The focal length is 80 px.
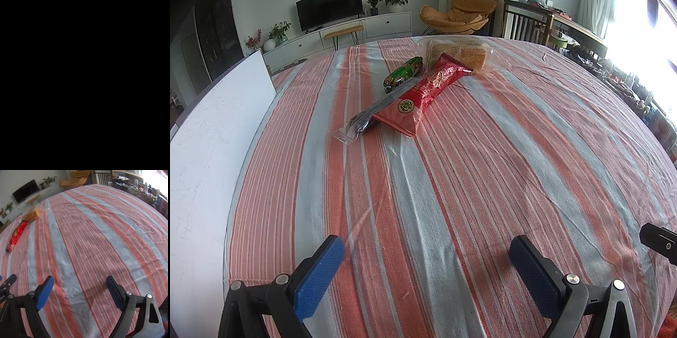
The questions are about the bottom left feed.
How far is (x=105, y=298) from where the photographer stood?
106mm

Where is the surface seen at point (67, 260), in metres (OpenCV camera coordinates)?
(-0.032, 0.012, 0.150)

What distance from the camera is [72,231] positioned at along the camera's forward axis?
0.19m

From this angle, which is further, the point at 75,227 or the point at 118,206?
the point at 118,206

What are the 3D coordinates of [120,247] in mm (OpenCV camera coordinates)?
(72, -13, 146)

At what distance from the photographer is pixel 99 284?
0.12 meters

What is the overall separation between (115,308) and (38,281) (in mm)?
148

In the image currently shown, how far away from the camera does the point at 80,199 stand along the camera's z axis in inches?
11.41

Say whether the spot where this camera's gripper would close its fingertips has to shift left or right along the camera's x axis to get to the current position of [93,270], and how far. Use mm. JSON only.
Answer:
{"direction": "right", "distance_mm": 24}

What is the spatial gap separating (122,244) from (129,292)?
104 mm

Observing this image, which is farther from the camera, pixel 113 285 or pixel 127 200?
pixel 127 200

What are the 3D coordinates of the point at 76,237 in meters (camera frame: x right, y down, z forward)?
(-0.017, -0.037, 0.176)

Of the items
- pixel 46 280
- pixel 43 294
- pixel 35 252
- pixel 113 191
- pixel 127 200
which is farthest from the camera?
pixel 113 191

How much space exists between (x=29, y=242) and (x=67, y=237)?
0.13 meters

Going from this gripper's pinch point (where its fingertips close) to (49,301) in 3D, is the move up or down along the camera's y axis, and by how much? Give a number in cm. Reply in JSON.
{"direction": "down", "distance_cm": 4.5}

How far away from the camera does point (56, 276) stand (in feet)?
0.45

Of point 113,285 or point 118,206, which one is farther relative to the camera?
point 118,206

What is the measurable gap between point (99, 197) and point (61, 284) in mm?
358

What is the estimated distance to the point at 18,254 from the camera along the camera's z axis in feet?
0.61

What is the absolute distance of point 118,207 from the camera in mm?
223

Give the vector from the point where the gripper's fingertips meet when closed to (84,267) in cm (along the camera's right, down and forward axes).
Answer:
(0.7, -1.6, 0.9)

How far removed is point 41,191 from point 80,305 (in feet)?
9.53

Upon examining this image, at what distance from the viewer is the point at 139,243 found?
5.65 inches

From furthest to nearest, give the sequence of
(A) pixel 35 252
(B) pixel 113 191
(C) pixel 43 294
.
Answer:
(B) pixel 113 191 → (A) pixel 35 252 → (C) pixel 43 294

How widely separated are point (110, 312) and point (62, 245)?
15.9 centimetres

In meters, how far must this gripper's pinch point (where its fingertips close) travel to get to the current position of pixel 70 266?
0.03

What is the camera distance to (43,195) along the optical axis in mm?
1794
